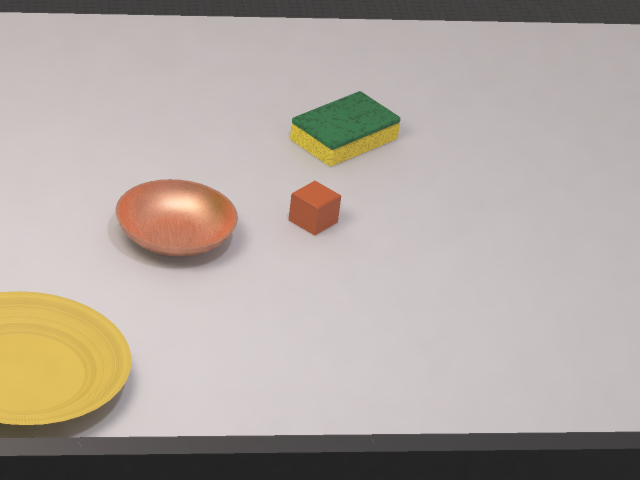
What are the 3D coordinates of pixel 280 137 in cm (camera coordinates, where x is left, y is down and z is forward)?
(3.9, -10.0, 246.5)

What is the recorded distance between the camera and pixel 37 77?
250.8 centimetres

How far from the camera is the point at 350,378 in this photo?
7.097 feet

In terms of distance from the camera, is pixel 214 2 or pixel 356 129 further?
pixel 214 2

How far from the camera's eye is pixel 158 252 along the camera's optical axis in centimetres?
225.9

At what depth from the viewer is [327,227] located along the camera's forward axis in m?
2.342

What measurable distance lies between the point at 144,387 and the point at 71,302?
0.110 meters

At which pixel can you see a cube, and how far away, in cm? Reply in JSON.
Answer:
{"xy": [314, 207], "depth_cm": 231.6}

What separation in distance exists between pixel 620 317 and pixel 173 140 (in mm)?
475

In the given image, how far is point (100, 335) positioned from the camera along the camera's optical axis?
2.150 m

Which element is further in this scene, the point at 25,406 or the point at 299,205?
the point at 299,205

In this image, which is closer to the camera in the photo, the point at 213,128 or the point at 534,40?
the point at 213,128

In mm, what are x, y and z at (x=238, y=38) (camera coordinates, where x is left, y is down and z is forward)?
(85, -209, 2611)

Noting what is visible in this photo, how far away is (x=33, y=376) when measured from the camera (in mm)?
2114

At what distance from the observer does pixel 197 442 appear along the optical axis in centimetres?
184.8

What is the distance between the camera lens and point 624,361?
2.224 meters

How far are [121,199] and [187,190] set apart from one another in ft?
0.226

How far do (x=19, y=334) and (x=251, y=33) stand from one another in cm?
58.1
